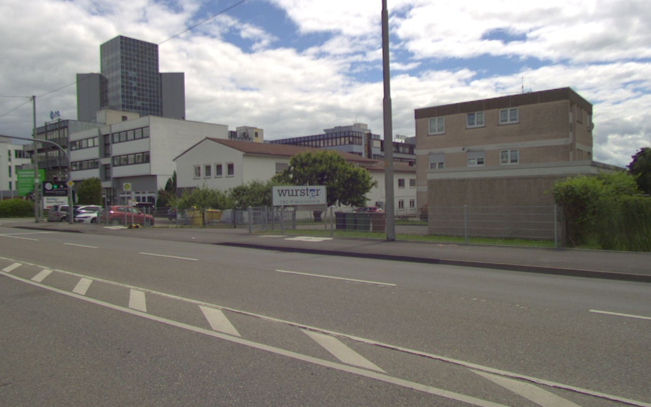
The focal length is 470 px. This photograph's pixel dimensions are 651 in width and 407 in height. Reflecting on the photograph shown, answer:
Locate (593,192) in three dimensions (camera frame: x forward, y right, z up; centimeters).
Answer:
(1372, 749, 31)

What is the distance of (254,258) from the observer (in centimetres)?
1307

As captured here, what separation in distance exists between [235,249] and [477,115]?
86.9ft

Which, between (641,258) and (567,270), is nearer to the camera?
(567,270)

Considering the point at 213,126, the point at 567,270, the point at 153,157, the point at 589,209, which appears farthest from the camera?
the point at 213,126

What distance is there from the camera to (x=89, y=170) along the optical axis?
2994 inches

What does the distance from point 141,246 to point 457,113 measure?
27.4 metres

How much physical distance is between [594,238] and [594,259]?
3.74 meters

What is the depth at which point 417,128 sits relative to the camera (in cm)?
3899

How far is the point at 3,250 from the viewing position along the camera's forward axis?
15495 mm

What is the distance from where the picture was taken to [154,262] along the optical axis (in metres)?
11.9

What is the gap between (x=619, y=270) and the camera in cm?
957

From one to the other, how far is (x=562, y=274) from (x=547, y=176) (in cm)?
924

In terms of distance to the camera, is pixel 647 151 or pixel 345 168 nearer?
pixel 345 168

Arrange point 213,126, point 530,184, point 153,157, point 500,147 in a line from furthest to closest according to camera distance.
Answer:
1. point 213,126
2. point 153,157
3. point 500,147
4. point 530,184

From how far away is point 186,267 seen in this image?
1100 centimetres

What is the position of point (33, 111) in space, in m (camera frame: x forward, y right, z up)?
(36.47, -23.87, 7.33)

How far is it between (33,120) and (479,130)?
116ft

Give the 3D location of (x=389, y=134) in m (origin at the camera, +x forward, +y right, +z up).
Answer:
(15.11, 2.03, 2.16)

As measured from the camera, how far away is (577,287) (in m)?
8.19

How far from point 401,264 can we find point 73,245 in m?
13.5

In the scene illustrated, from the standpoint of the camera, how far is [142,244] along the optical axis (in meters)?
18.2

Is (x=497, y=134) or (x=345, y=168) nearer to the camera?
(x=497, y=134)
